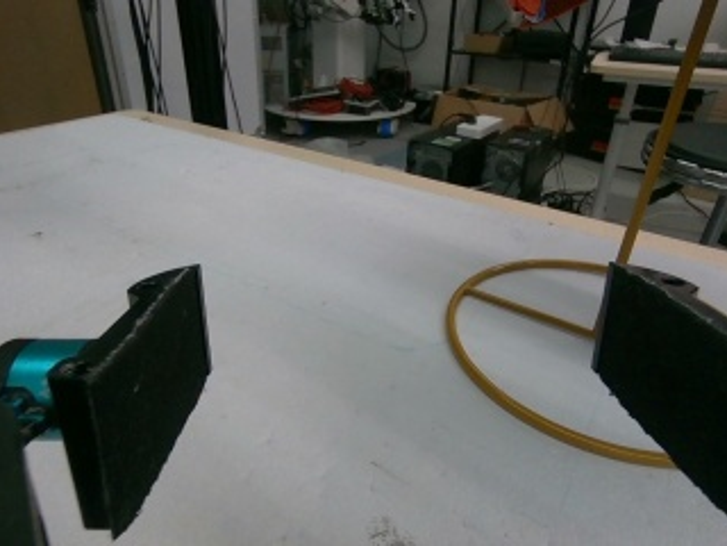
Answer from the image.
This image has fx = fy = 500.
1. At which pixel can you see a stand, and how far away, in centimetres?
<666, 126>, 20 cm
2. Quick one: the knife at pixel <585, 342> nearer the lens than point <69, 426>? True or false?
I can't answer that: there isn't a knife in the photo.
